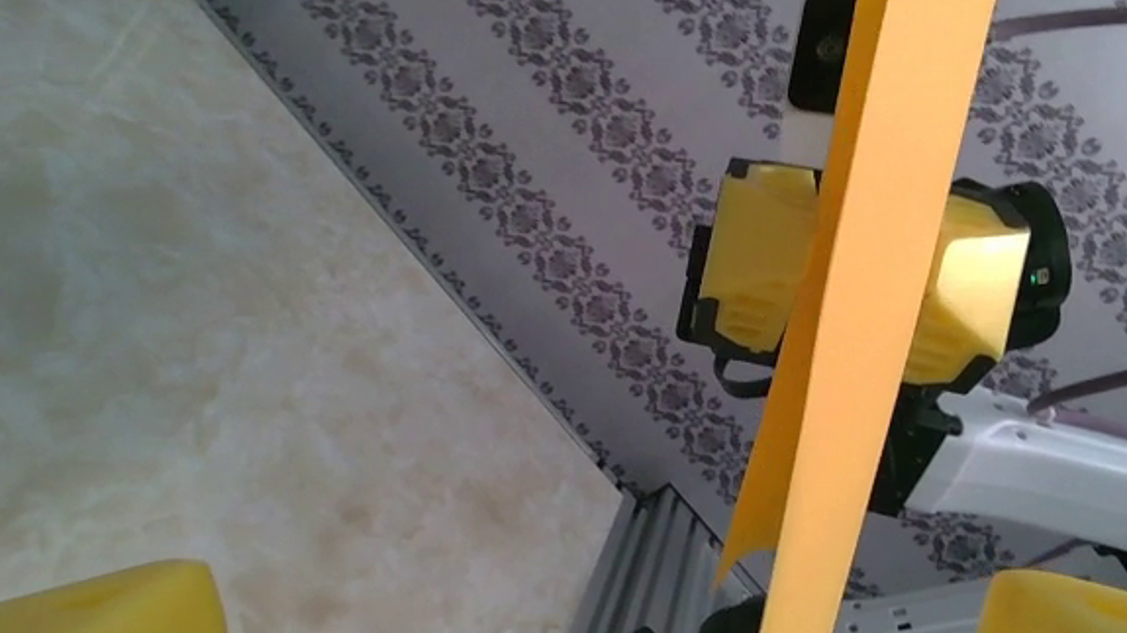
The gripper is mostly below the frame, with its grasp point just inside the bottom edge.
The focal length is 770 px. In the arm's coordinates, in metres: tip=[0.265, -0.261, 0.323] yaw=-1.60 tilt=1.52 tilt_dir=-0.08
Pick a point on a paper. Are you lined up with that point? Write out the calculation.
Paper: at (949, 32)
Spot straight below the gripper: below the image
Error right in the image ~ -0.017 m
Error up in the image ~ 0.033 m
Image right, in the arm's axes = (cos(yaw), sin(yaw)) = (cos(-1.60), sin(-1.60)) = (-0.029, -1.000)
Image up, in the arm's axes = (-sin(yaw), cos(yaw)) = (1.000, -0.029)
Move = error right * image right + error up * image up = -0.017 * (-0.029, -1.000) + 0.033 * (1.000, -0.029) = (0.033, 0.016) m
New position = tip + move = (0.265, -0.261) + (0.033, 0.016) = (0.298, -0.245) m
Distance to move = sqrt(0.033**2 + 0.016**2) = 0.037 m
Lined up (within 0.02 m)? 0.037 >= 0.02, so no
